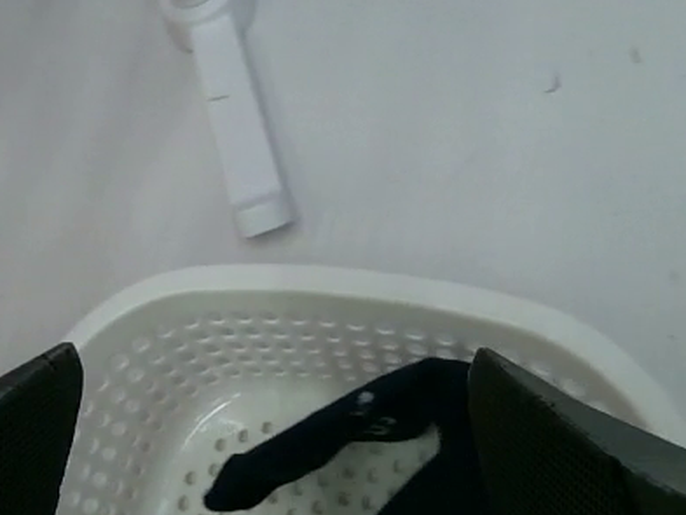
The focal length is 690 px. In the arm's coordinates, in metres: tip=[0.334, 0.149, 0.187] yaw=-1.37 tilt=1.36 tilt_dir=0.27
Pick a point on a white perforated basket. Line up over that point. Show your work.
White perforated basket: at (206, 360)
Going straight down, the gripper lands at: (398, 498)
Error right in the image ≈ -0.075 m
Error up in the image ≈ 0.056 m
Image right, in the arm's axes = (cos(yaw), sin(yaw)) = (cos(-1.37), sin(-1.37)) = (0.199, -0.980)
Image up, in the arm's axes = (-sin(yaw), cos(yaw)) = (0.980, 0.199)
Move = error right * image right + error up * image up = -0.075 * (0.199, -0.980) + 0.056 * (0.980, 0.199) = (0.040, 0.085) m
Goal = tip + move = (0.334, 0.149) + (0.040, 0.085) = (0.374, 0.234) m
Length of the move = sqrt(0.040^2 + 0.085^2) = 0.094 m
Lined up before moving (within 0.02 m)? 0.094 >= 0.02, so no
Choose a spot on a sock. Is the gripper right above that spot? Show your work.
Sock: at (400, 404)
Going straight down, the gripper lands at: (398, 498)
Error right in the image ≈ 0.012 m
Error up in the image ≈ 0.022 m
Image right, in the arm's axes = (cos(yaw), sin(yaw)) = (cos(-1.37), sin(-1.37)) = (0.199, -0.980)
Image up, in the arm's axes = (-sin(yaw), cos(yaw)) = (0.980, 0.199)
Move = error right * image right + error up * image up = 0.012 * (0.199, -0.980) + 0.022 * (0.980, 0.199) = (0.024, -0.007) m
Goal = tip + move = (0.334, 0.149) + (0.024, -0.007) = (0.358, 0.142) m
Length of the move = sqrt(0.024^2 + (-0.007)^2) = 0.025 m
Lined up (within 0.02 m)? 0.025 >= 0.02, so no
